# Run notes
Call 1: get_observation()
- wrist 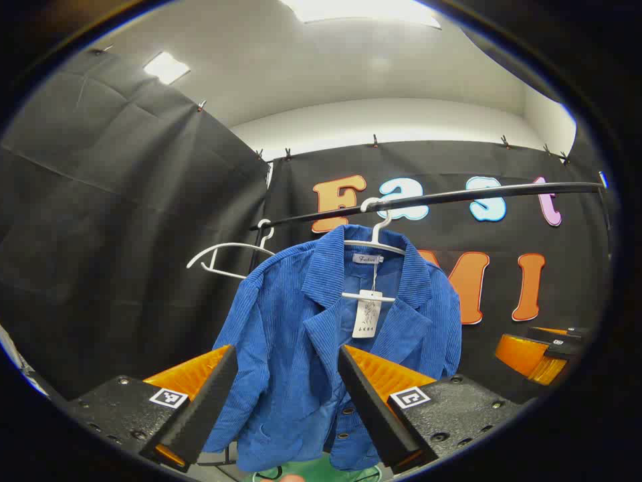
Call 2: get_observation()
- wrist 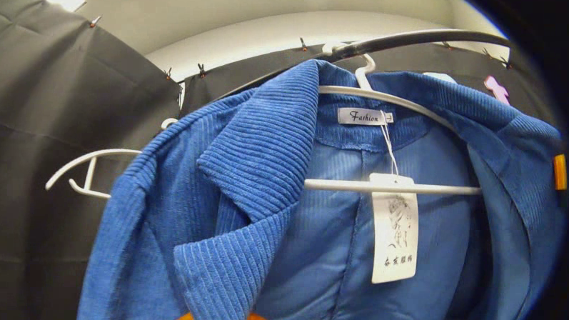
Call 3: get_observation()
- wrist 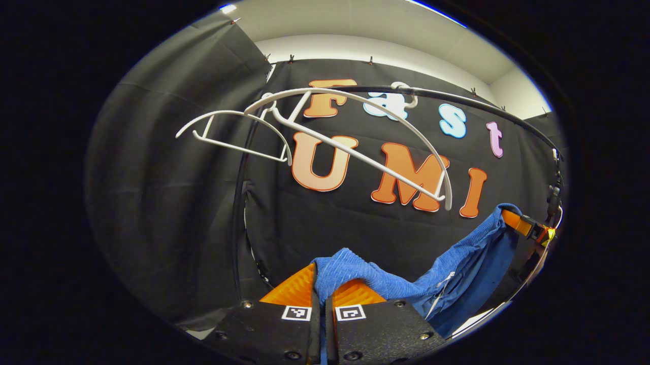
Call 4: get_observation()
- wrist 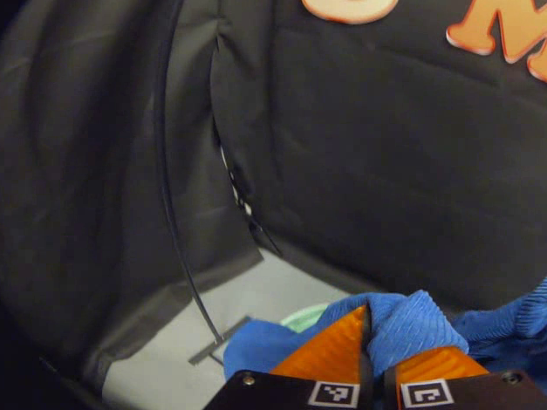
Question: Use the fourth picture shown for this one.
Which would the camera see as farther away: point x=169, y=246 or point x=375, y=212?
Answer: Point x=169, y=246

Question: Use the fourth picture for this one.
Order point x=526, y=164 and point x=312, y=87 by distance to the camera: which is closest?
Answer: Point x=526, y=164

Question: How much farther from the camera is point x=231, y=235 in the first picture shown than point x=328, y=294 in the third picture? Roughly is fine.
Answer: 87 cm

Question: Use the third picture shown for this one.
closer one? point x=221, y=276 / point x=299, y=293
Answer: Point x=299, y=293

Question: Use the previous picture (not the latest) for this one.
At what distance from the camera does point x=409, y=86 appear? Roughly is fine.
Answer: 66 cm

